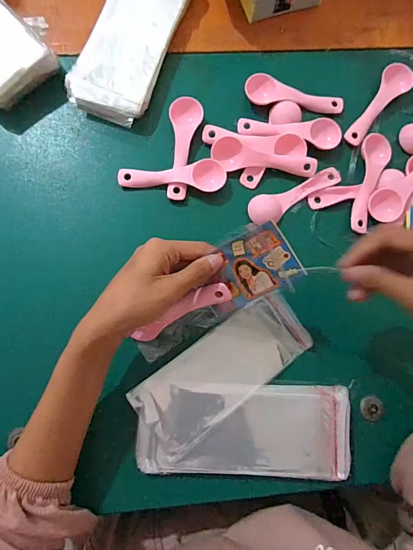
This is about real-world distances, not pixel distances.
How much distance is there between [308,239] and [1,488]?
1.160ft

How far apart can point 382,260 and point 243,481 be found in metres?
0.253

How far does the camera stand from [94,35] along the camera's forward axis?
1.329 feet

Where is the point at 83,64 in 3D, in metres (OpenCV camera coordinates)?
(-0.132, -0.228, 0.397)

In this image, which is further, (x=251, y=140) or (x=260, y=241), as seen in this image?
(x=251, y=140)

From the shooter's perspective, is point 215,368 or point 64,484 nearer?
point 64,484

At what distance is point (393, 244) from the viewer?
26.7 centimetres

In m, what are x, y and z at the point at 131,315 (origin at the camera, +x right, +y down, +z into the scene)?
(-0.058, 0.031, 0.283)

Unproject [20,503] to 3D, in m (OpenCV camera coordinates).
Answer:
(-0.138, 0.169, 0.272)

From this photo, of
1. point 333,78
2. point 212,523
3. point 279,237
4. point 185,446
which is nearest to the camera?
point 279,237

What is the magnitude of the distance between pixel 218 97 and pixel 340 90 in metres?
0.144

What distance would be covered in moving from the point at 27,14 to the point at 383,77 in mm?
421

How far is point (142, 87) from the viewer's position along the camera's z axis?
1.288 feet

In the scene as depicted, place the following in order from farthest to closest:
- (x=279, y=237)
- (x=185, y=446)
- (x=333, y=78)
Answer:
(x=333, y=78), (x=185, y=446), (x=279, y=237)

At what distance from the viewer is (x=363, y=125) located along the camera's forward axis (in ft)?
1.370

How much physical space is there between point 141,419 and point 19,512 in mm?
115

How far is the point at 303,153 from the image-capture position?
1.308 ft

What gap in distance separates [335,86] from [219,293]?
0.294 meters

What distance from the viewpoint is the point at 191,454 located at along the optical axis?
0.342 m

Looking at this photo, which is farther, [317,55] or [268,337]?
[317,55]

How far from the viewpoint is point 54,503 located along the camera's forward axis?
11.34 inches

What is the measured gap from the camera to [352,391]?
1.202 feet

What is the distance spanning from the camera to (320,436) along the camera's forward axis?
0.346 meters
